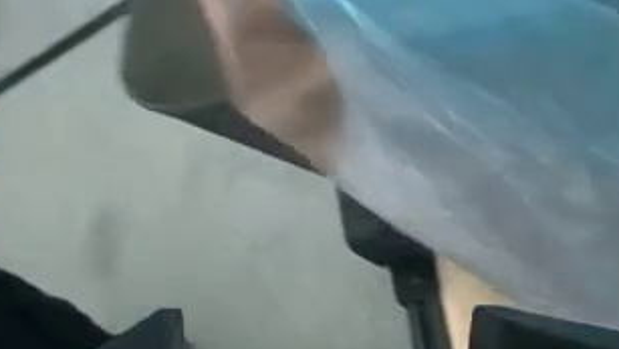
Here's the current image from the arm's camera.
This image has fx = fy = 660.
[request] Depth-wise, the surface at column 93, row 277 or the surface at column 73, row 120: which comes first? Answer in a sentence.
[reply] I'd say the surface at column 93, row 277.
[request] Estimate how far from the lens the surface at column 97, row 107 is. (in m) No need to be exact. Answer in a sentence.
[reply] That's 1.9 meters.
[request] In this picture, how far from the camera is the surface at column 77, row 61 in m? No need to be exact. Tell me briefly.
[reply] Looks like 2.0 meters.
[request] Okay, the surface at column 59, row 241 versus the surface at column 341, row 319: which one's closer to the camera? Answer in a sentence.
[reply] The surface at column 341, row 319 is nearer.
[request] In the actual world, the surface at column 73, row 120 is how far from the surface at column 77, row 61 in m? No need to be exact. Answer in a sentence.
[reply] My estimate is 0.2 meters.
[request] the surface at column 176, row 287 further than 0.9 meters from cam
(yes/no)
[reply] yes
